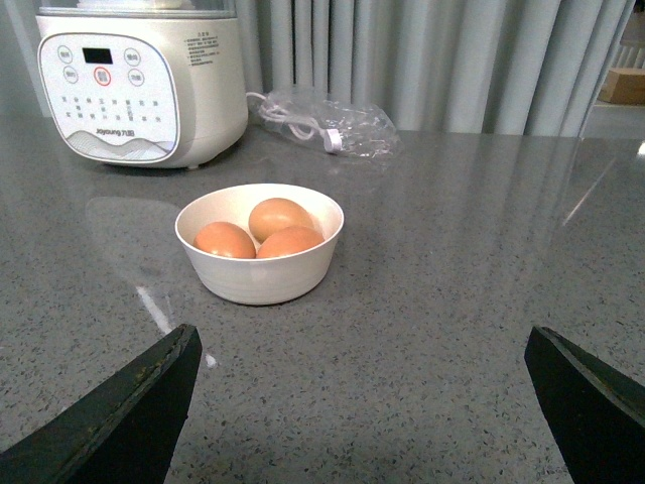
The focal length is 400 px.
nearer to lens (pixel [389, 189] / pixel [388, 123]): pixel [389, 189]
nearer to lens (pixel [441, 410] / pixel [514, 134]): pixel [441, 410]
nearer to lens (pixel [391, 315] / pixel [81, 108]): pixel [391, 315]
distance from camera to pixel [74, 59] (cm): 40.1
